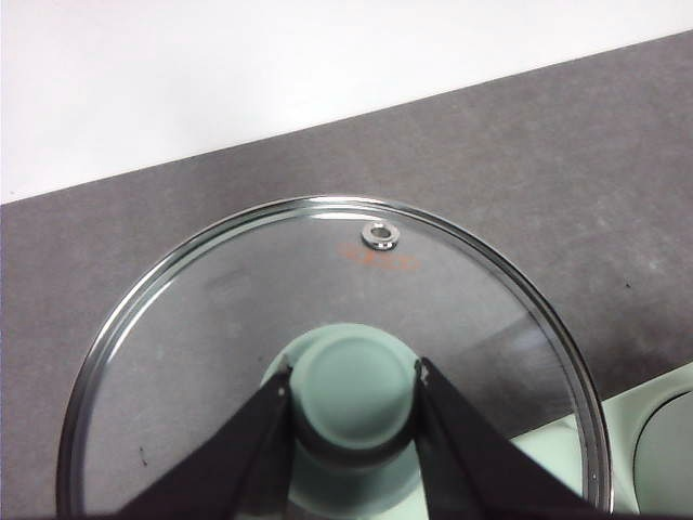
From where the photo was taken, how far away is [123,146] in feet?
1.568

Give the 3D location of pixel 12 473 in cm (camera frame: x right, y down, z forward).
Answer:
(-25.7, 16.1, 36.8)

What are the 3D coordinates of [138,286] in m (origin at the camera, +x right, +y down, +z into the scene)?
(-0.070, 0.008, 0.160)

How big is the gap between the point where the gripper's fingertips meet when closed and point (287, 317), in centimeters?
6.5

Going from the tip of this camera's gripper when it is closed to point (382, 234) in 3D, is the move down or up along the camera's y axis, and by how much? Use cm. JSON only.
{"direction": "up", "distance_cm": 3.9}

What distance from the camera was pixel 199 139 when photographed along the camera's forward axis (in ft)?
1.662

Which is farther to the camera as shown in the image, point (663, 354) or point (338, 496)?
point (663, 354)

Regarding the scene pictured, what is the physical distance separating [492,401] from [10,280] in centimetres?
42.9

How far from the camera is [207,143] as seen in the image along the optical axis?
0.515 meters

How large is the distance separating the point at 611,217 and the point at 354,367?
0.488m

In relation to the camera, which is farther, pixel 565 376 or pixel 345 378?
pixel 565 376

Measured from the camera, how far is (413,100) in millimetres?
578

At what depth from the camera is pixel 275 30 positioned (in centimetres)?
43.0

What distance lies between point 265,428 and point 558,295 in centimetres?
43.0

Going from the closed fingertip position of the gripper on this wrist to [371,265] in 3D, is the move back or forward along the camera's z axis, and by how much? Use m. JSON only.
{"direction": "forward", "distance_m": 0.058}

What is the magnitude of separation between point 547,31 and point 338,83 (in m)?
0.257

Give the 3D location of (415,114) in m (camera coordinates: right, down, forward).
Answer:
(0.070, -0.169, 0.568)

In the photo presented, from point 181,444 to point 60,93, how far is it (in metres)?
0.358

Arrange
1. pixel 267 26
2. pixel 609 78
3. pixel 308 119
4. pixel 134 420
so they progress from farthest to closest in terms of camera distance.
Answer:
pixel 609 78 > pixel 308 119 > pixel 267 26 > pixel 134 420

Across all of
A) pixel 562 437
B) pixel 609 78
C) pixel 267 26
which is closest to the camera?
pixel 562 437

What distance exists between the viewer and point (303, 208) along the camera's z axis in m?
0.174

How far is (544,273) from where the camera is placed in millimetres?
476

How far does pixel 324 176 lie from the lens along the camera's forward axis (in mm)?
519

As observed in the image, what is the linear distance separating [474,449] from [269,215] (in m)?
0.115

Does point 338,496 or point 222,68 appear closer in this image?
point 338,496

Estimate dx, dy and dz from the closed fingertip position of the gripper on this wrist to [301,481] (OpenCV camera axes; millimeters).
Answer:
(-13, 19, -14)

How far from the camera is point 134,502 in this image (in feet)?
0.230
